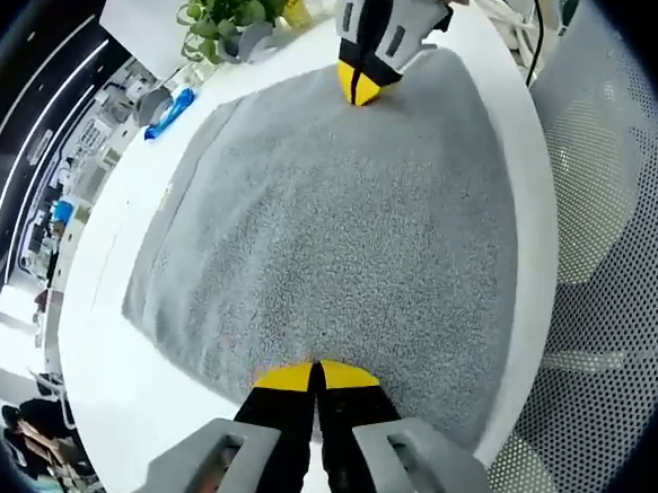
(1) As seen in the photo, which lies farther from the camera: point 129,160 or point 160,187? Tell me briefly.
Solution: Probably point 129,160.
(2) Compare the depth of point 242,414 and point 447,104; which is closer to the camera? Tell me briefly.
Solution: point 242,414
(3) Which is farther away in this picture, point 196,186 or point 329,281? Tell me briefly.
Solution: Point 196,186, by depth.
